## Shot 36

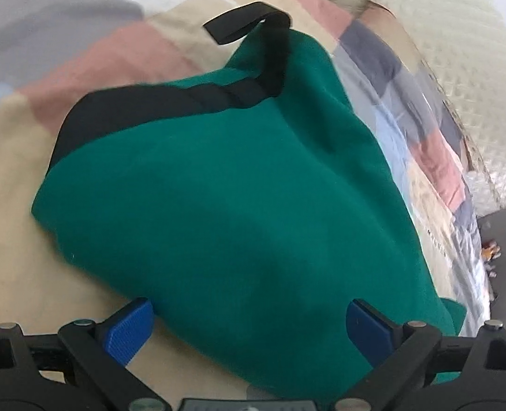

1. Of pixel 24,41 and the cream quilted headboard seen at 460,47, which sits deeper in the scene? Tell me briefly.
The cream quilted headboard seen at 460,47 is the farther one.
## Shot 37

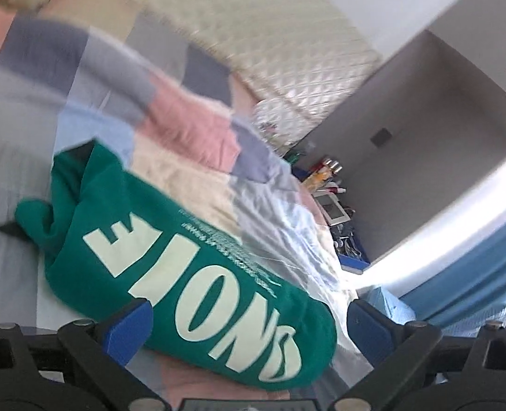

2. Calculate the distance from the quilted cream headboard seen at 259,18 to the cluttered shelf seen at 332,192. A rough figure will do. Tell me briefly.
The distance is about 32 inches.
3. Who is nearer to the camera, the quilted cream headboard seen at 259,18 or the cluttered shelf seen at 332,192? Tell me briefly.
The quilted cream headboard is closest.
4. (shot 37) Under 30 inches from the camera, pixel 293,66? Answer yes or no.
No.
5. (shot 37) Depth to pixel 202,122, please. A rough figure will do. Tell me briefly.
30 inches.
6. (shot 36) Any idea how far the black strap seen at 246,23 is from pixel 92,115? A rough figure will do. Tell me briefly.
Estimated: 8 inches.
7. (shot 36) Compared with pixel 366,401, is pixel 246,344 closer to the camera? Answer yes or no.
No.
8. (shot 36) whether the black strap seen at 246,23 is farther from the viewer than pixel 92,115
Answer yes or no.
Yes.
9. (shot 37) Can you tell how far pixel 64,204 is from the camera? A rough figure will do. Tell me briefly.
The depth is 17 inches.
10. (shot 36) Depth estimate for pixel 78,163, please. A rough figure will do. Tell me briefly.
About 7 inches from the camera.
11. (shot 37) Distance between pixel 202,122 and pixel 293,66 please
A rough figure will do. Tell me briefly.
Around 18 inches, point to point.
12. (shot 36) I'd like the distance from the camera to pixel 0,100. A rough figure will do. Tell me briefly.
Somewhere near 7 inches.
